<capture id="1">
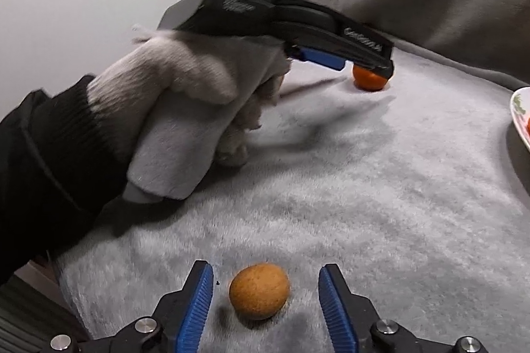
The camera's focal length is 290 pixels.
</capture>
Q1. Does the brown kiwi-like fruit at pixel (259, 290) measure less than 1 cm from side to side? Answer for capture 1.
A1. no

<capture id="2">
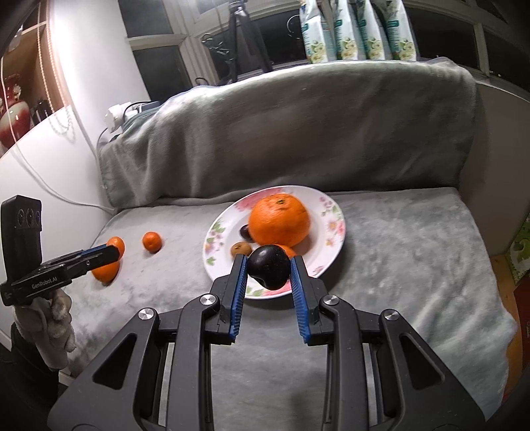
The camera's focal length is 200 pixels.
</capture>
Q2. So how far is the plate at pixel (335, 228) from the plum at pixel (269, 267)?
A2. 13.7 cm

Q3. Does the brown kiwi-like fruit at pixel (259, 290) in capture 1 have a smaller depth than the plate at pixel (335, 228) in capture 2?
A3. yes

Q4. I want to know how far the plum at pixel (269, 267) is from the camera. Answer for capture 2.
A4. 11.1 cm

